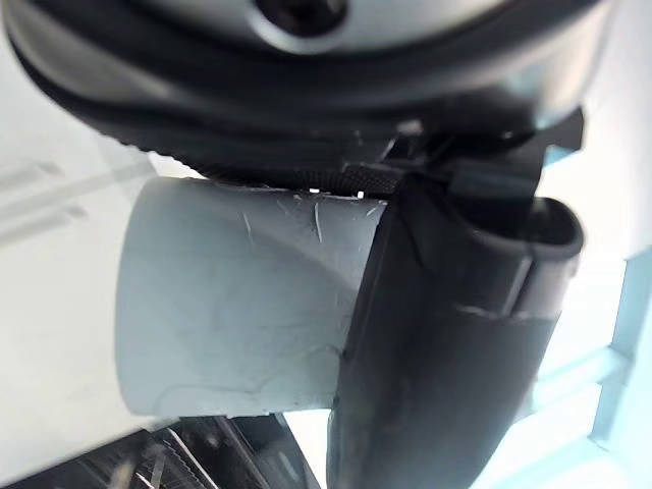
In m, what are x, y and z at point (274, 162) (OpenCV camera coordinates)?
(-0.013, -0.019, 0.063)

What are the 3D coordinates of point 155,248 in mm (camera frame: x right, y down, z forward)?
(-46, -2, 77)

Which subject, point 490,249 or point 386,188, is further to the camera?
point 386,188

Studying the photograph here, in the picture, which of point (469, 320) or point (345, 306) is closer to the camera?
point (469, 320)

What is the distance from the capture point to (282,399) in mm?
81

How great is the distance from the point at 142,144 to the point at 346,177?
0.05 metres

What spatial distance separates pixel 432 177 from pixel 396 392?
42 millimetres

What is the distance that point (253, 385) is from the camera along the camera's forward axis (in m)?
0.08

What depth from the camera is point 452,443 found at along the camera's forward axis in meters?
0.06

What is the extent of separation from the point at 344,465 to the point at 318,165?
0.07 m

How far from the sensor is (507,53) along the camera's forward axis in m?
0.04

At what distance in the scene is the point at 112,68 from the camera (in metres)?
0.04

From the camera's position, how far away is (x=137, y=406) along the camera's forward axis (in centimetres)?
7.9

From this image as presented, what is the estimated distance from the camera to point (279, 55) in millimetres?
45

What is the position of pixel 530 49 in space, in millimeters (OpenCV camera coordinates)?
(26, -28, 42)

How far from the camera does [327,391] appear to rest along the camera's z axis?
0.08 meters

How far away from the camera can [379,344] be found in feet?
0.21

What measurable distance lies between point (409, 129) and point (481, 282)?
2.8 cm

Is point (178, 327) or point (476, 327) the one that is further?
point (178, 327)

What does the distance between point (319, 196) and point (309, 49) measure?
0.05 m

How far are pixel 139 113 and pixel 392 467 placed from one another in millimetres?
84
